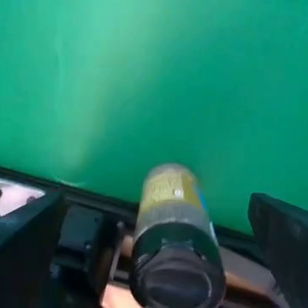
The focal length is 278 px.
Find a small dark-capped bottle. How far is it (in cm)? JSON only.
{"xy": [175, 227], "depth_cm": 13.4}
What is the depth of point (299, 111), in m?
0.195
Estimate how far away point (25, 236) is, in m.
0.081
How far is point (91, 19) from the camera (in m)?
0.192
